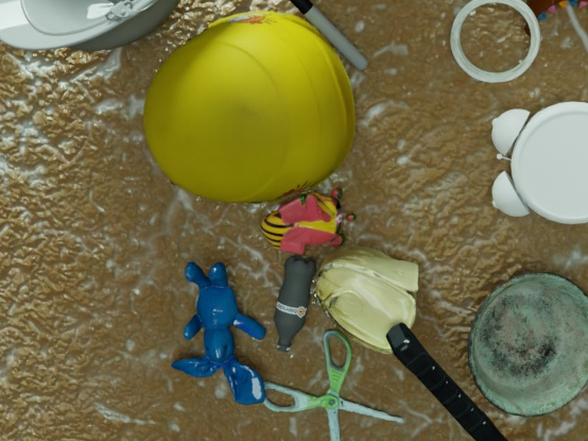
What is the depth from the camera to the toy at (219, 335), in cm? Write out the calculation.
Edges: (188, 263), (263, 401)
Real span across the view ≈ 17.7 cm
Apparent span = √((263 − 188)² + (401 − 263)²) = 157 px
Focal length ≈ 970 px
Depth = focal length × real span / apparent span = 970 × 17.7 / 157 = 109.4 cm
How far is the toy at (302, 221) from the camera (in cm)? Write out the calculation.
Edges: (264, 237), (354, 215)
Real span across the view ≈ 10.2 cm
Apparent span = √((354 − 264)² + (237 − 215)²) = 93 px
Depth = focal length × real span / apparent span = 970 × 10.2 / 93 = 106.4 cm
